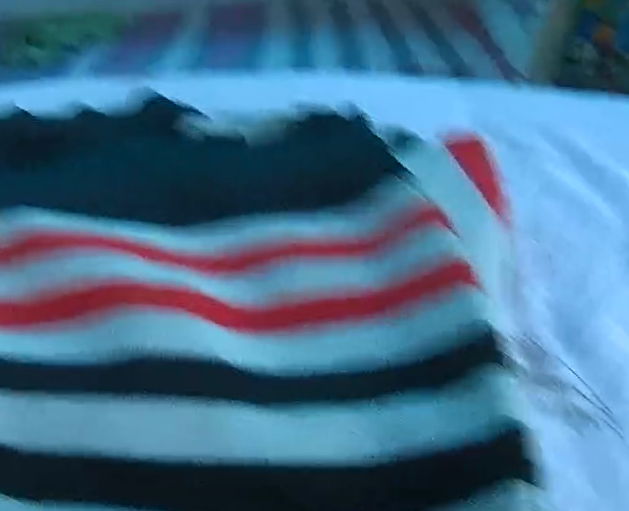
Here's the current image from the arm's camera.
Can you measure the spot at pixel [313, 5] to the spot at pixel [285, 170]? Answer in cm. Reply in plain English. The spot at pixel [285, 170] lies at a distance from the spot at pixel [313, 5] of about 156.1 cm.
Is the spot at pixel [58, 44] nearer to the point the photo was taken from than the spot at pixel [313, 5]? Yes
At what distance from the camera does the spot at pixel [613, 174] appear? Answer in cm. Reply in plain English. The depth of the spot at pixel [613, 174] is 31.7 cm.
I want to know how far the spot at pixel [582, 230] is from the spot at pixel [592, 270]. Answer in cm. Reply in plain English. Measured in 3D, the distance from the spot at pixel [582, 230] to the spot at pixel [592, 270] is 3.0 cm.
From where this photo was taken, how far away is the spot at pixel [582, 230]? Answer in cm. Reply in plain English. From the look of it, the spot at pixel [582, 230] is 26.8 cm from the camera.
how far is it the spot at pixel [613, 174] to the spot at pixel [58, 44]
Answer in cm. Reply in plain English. The direct distance between the spot at pixel [613, 174] and the spot at pixel [58, 44] works out to 139.1 cm.
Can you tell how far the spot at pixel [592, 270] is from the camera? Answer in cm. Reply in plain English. From where the picture was taken, the spot at pixel [592, 270] is about 24.3 cm away.
